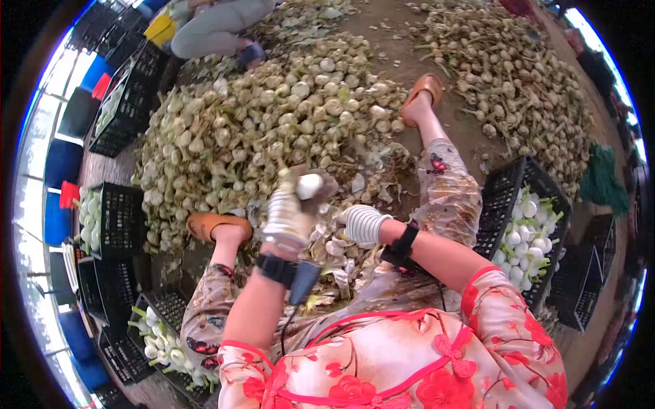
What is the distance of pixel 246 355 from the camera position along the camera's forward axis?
228 mm

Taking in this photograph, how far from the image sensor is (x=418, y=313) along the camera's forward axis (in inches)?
9.04

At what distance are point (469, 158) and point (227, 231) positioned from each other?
2.921 ft

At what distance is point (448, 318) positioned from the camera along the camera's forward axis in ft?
0.665

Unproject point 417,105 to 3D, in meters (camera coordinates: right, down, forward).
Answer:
(0.284, -0.373, 0.589)

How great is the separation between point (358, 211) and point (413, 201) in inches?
12.77

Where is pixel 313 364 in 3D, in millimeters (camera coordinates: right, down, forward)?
(-22, 176, 204)

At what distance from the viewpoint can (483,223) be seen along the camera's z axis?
0.530 m

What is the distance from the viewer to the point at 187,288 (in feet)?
2.253

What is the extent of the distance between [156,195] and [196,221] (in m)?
0.198

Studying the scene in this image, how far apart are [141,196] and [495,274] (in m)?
1.105

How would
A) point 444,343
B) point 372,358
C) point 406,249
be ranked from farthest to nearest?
point 406,249, point 372,358, point 444,343

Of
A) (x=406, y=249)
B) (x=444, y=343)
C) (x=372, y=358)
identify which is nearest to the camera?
(x=444, y=343)

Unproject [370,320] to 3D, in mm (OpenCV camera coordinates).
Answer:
(60, 166, 303)

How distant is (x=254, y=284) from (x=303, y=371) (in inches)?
5.62

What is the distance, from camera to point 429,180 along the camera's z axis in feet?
1.522

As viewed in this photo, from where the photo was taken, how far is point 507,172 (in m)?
0.483

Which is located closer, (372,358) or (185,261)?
(372,358)

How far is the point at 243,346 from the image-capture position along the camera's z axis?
247mm

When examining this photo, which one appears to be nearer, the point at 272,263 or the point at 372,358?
the point at 372,358

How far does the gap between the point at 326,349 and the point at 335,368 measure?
34mm

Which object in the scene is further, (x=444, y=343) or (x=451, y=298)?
(x=451, y=298)

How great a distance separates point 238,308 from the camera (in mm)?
274
